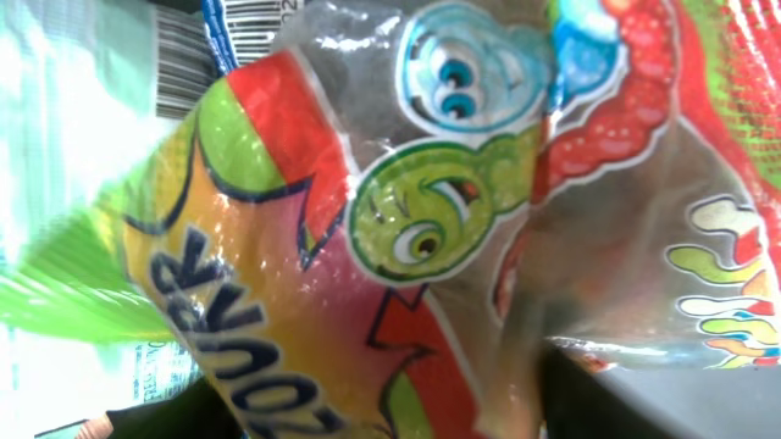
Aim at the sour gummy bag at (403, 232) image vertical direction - Up
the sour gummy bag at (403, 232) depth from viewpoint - 56 mm
